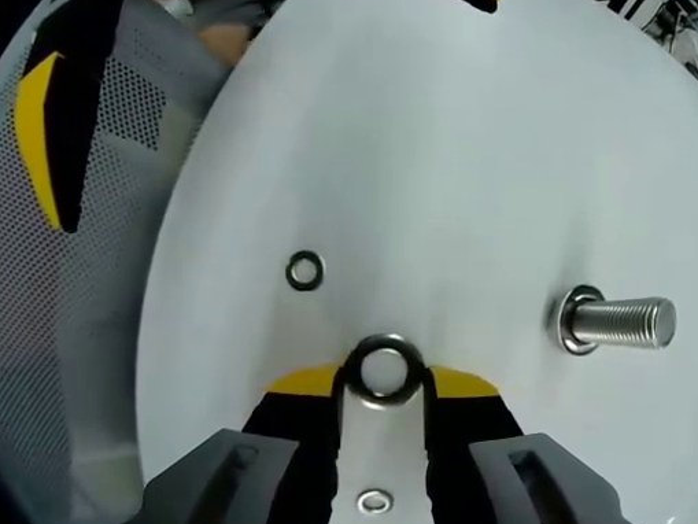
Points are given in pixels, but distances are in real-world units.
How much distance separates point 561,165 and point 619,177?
55 mm

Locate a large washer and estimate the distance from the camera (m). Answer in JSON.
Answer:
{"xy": [383, 366], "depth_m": 0.129}

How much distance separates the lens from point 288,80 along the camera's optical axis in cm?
15.8

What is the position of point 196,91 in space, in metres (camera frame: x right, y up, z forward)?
(-0.111, 0.117, 0.159)

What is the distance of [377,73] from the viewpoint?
0.151 metres

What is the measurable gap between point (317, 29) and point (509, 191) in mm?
177

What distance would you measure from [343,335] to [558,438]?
0.139m

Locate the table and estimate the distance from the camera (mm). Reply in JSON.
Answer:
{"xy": [471, 113], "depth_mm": 141}

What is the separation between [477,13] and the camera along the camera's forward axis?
0.153 meters

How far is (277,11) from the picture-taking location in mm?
174

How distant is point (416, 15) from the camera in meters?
0.157

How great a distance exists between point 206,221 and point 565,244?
0.654ft

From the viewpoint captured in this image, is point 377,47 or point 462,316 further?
point 377,47

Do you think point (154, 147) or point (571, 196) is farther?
point (154, 147)

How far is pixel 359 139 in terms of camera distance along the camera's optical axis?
0.146m

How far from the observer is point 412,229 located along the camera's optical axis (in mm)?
136

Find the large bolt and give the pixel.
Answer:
(617, 320)

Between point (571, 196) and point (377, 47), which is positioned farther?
point (377, 47)

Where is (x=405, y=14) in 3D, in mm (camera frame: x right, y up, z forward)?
(39, 187, 158)

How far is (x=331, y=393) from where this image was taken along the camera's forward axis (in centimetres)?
8.9
